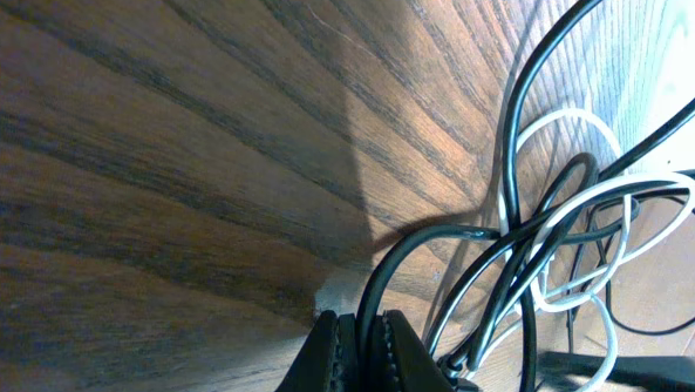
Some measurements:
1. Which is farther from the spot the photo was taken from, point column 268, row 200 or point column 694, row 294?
Point column 694, row 294.
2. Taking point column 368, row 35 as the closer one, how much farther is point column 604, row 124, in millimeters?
~155 millimeters.
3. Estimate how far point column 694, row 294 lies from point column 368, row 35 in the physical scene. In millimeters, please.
~1063 millimeters.
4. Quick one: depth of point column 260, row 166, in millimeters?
~67 millimeters.
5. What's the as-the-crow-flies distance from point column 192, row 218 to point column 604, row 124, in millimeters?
~253 millimeters.
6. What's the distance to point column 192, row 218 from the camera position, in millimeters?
~62 millimeters.
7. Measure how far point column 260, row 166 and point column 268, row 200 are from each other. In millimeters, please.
~7 millimeters.
